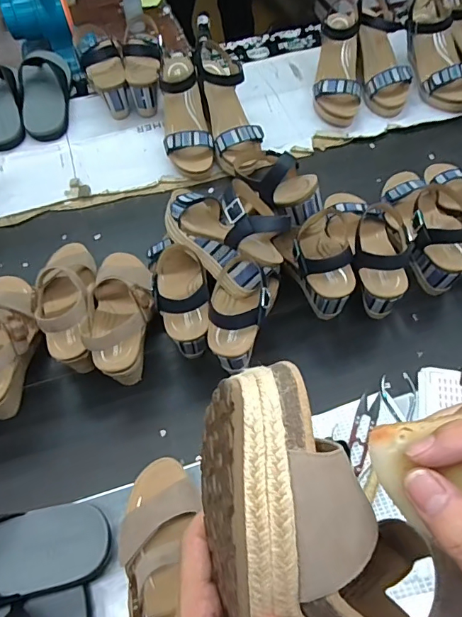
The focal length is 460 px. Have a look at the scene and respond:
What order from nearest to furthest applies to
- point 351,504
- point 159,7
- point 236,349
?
point 351,504 → point 236,349 → point 159,7

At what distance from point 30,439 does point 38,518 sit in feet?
0.58

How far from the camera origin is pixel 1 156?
0.94m

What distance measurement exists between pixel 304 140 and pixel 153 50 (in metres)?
0.34

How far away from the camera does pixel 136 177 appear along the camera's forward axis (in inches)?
36.16

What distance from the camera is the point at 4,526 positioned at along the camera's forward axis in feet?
1.65

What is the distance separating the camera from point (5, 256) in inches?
32.33

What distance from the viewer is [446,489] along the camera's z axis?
7.24 inches

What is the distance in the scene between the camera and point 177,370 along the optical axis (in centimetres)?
75.8

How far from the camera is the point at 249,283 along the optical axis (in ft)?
2.21

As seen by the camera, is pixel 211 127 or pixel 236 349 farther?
pixel 211 127

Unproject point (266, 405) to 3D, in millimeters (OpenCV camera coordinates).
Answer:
(15, 41, 195)

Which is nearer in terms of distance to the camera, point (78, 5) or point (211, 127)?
point (211, 127)

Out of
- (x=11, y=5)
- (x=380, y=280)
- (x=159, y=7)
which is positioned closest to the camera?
(x=380, y=280)

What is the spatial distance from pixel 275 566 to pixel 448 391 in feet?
1.66

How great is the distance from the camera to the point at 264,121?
0.97m

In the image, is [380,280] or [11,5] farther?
[11,5]

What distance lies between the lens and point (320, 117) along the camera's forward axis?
3.212 ft

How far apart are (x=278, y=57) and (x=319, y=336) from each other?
761 millimetres

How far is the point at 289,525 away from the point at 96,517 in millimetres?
400

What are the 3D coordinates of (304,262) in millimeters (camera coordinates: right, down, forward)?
(102, -65, 647)

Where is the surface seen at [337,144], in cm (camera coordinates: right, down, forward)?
(21.8, -33.5, 95.0)

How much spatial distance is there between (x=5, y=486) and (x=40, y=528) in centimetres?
17.4
